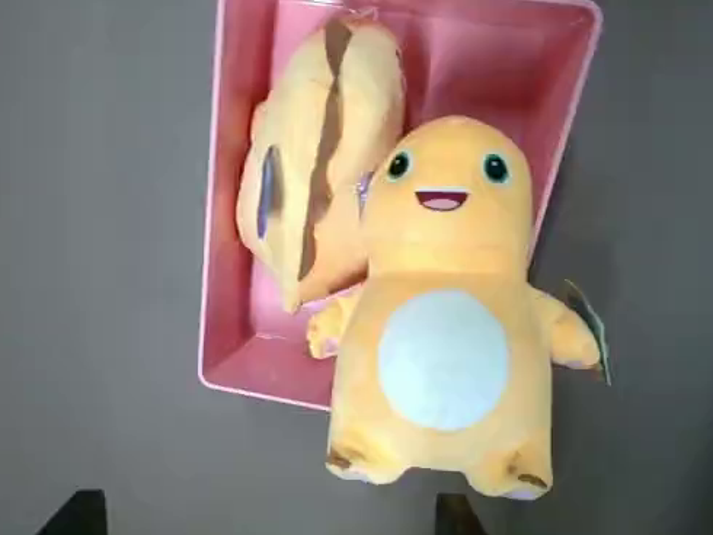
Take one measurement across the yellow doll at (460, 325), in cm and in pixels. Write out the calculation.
Physical size: about 21.0 cm
Edges: (405, 468), (524, 160)
Size in pixels = sqrt((524 - 405)^2 + (468 - 160)^2) = 330 px
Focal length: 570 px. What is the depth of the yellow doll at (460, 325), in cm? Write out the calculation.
Distance = focal length * physical size / size in pixels = 570 * 21.0 / 330 = 36.3 cm
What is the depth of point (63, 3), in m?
0.479
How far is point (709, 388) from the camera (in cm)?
51.3
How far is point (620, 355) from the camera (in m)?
0.516
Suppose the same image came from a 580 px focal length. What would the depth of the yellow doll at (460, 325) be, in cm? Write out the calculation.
Distance = focal length * physical size / size in pixels = 580 * 21.0 / 330 = 36.9 cm
